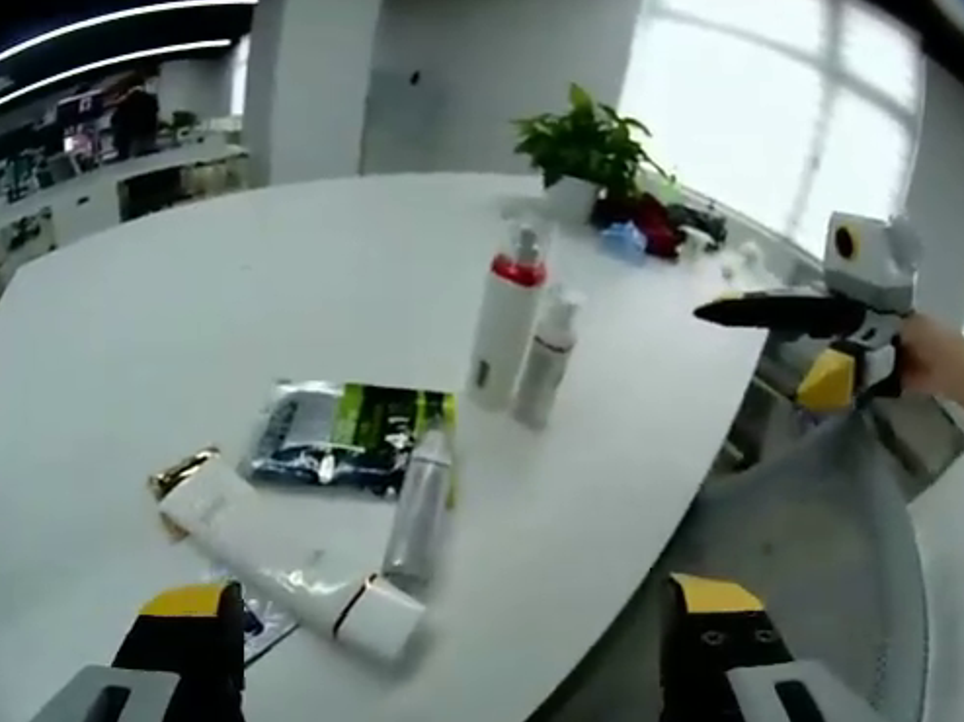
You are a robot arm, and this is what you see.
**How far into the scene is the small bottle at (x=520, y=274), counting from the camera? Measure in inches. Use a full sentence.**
The z-distance from the camera to the small bottle at (x=520, y=274) is 11.4 inches.

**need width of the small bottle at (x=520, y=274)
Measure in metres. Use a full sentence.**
Side to side, the width of the small bottle at (x=520, y=274) is about 0.043 metres.

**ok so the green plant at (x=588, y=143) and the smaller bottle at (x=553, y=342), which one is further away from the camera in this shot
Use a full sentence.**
Measured from the camera, the farther of the green plant at (x=588, y=143) and the smaller bottle at (x=553, y=342) is the green plant.

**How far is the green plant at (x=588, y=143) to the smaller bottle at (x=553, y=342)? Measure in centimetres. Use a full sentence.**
The distance separating the green plant at (x=588, y=143) and the smaller bottle at (x=553, y=342) is roughly 86.5 centimetres.

